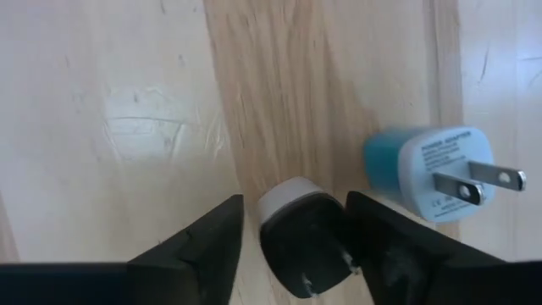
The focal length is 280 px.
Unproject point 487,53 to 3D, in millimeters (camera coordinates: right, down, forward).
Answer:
(103, -48, 130)

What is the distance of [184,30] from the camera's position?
0.109m

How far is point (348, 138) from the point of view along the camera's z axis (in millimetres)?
124

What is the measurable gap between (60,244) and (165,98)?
0.074m

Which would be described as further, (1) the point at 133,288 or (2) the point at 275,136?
(2) the point at 275,136

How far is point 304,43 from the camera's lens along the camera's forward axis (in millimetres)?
117

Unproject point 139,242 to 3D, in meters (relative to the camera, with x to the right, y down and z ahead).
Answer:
(-0.057, 0.037, 0.116)

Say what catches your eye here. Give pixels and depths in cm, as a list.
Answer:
- black plug (304, 237): 8.6 cm

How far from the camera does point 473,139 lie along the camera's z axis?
9.2 cm

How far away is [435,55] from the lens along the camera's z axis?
0.413 feet

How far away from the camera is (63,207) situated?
0.111 m

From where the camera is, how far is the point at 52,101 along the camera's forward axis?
105mm

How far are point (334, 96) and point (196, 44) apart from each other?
0.204 ft

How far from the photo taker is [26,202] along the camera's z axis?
0.356 feet

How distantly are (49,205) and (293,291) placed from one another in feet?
0.335

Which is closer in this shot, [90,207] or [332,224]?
[332,224]

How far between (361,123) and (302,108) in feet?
0.092
